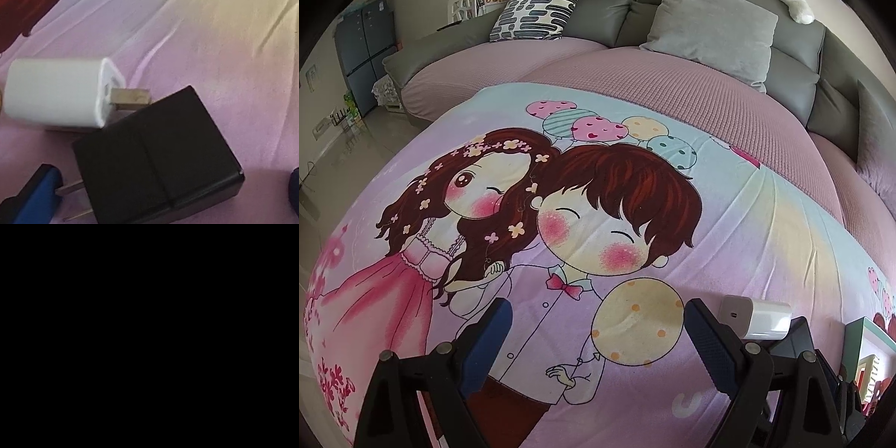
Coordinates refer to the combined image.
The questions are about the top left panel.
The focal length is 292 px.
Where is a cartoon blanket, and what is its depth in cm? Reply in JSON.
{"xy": [262, 15], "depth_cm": 16.6}
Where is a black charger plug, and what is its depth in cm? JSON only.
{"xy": [158, 170], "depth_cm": 9.2}
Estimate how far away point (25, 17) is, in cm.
17.9
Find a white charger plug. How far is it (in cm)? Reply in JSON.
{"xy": [62, 97], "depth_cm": 9.7}
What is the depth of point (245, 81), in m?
0.14
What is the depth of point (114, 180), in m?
0.09
